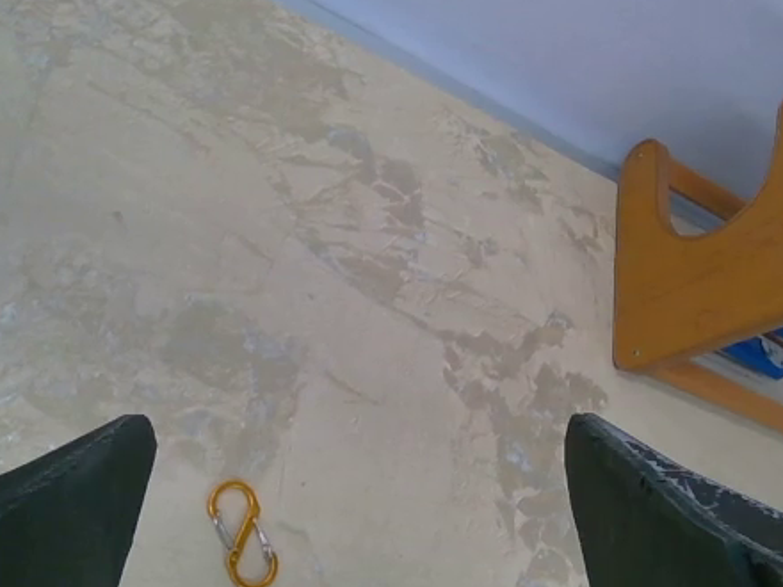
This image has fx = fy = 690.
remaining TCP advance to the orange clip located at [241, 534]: 2.3in
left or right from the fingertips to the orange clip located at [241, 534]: left
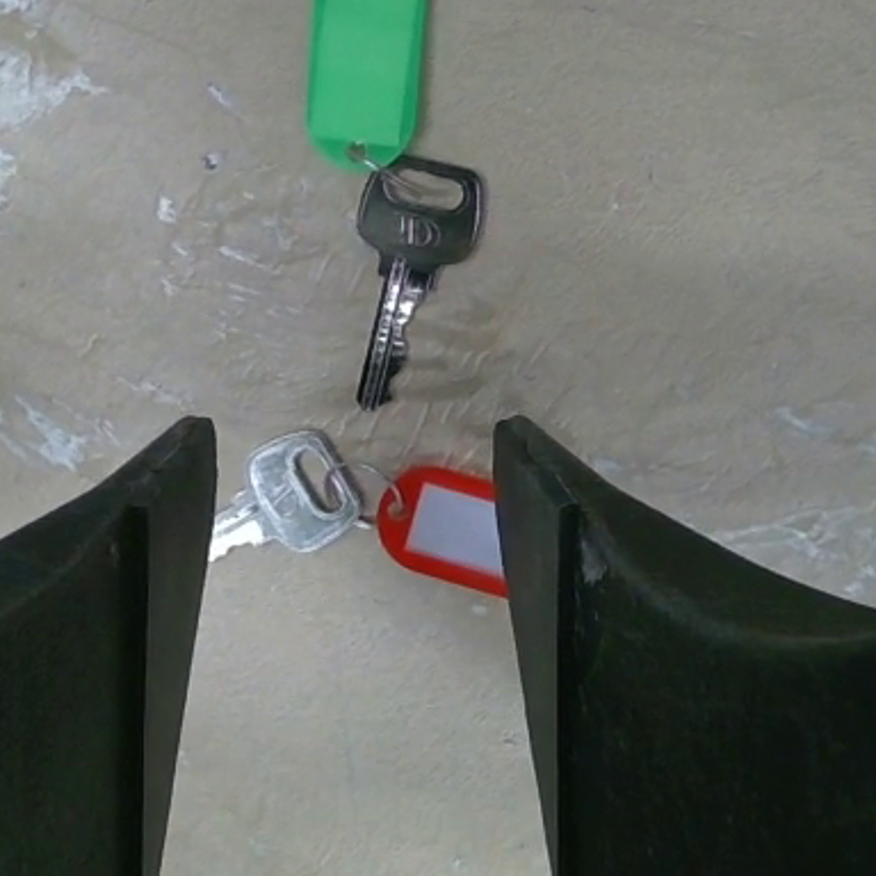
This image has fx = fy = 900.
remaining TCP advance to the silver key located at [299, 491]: 0.5in
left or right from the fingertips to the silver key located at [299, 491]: left
